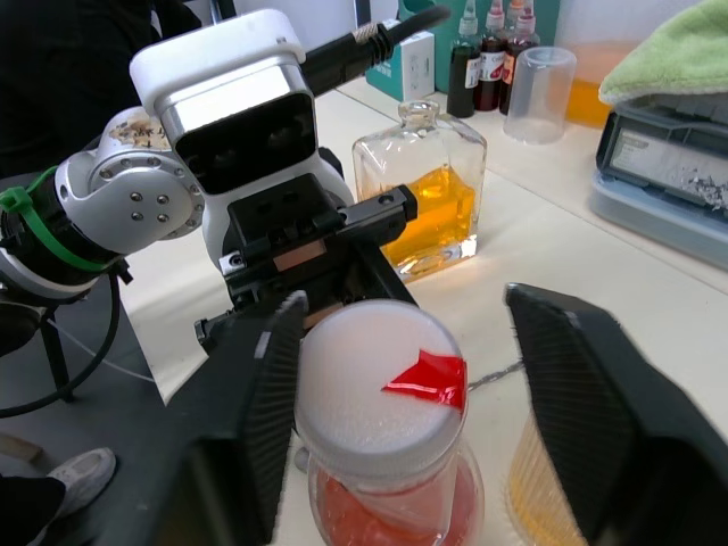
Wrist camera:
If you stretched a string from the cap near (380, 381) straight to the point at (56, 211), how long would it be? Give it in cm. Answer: 19.7 centimetres
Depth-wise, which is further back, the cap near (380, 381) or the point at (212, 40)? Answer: the point at (212, 40)
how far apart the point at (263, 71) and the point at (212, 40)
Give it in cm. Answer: 1.5 centimetres
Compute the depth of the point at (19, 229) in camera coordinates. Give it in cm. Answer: 21.2 centimetres
